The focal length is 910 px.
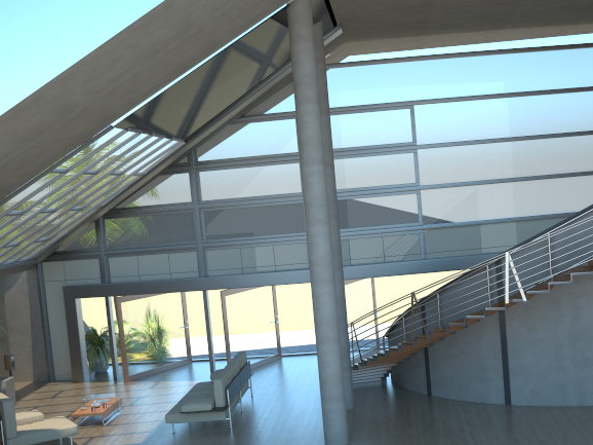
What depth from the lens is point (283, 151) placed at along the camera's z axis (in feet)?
66.6

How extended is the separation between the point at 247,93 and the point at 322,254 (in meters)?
5.47

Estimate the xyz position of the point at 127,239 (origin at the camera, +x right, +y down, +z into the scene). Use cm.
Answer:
(-388, 41, 2114)

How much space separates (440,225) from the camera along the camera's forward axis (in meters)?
20.1

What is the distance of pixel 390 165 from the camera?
2014cm

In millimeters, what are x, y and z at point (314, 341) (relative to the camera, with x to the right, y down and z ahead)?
(475, 3138, 23868)

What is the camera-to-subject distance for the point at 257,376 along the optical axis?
20145 mm

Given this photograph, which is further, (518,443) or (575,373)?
(575,373)

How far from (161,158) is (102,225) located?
9.75 feet

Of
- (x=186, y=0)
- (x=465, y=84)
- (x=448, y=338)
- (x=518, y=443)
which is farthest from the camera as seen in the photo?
(x=465, y=84)

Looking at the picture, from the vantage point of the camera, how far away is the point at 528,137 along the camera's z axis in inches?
792

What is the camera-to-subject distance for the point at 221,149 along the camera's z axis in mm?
20524

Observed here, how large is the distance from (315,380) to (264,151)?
204 inches

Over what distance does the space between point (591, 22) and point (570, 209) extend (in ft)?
13.4

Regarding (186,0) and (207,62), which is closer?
(186,0)

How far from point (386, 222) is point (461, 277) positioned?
4489 millimetres

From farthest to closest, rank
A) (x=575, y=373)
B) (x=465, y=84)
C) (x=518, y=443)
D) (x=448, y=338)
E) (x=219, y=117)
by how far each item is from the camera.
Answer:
(x=465, y=84)
(x=219, y=117)
(x=448, y=338)
(x=575, y=373)
(x=518, y=443)

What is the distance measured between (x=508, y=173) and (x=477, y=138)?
1.04 meters

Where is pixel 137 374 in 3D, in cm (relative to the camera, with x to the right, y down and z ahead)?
(-368, 353, 2113)

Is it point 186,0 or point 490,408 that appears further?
point 490,408

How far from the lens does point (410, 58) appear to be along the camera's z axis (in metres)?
20.0

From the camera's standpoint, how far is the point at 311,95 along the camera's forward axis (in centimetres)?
1389

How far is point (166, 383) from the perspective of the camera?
20278mm
